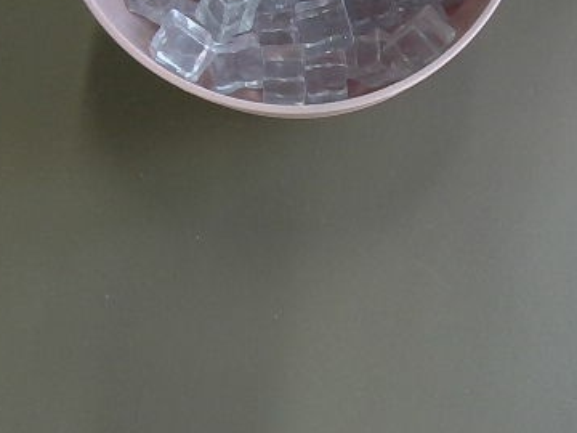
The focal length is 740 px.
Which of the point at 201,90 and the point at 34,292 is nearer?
the point at 201,90

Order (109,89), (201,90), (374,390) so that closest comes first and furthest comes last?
(201,90) < (374,390) < (109,89)

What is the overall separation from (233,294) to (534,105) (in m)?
0.190

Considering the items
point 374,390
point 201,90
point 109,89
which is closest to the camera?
point 201,90

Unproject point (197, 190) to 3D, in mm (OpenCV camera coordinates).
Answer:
(-47, -14, 394)

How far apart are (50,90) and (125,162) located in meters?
0.056

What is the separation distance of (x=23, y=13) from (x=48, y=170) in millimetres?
87

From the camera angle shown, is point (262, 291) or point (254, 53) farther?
point (262, 291)

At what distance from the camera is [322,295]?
15.11 inches

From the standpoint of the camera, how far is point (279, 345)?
382 millimetres

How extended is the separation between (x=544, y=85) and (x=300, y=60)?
0.464 feet

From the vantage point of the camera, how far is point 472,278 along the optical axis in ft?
1.248

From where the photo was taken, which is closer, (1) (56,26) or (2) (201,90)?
(2) (201,90)

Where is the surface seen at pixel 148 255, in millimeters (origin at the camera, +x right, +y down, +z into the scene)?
(-72, 20, 391)

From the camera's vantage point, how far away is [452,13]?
13.20 inches

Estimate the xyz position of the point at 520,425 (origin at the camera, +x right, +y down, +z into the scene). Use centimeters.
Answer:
(11.8, 10.7, 37.0)

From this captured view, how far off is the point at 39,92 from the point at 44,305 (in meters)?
0.112

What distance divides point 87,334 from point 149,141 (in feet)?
0.339

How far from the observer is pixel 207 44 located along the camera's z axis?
1.120 feet

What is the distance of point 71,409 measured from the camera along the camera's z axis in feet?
1.260

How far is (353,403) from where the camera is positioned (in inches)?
14.82

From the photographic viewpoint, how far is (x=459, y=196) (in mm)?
386

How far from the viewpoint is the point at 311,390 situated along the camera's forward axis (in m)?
0.378
